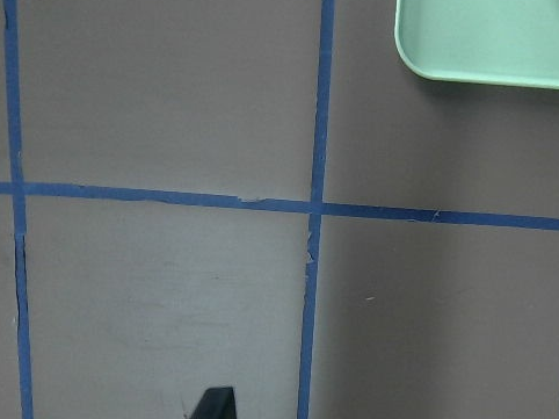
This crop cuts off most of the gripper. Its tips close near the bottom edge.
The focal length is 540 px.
Input: how far to the mint-green rectangular tray seen at column 525, row 38 from gripper tips in each direction
Use a full sentence.
Output: To touch the mint-green rectangular tray seen at column 525, row 38, the robot must shift its gripper 11.3 centimeters to the right, 16.0 centimeters up and 30.6 centimeters forward.
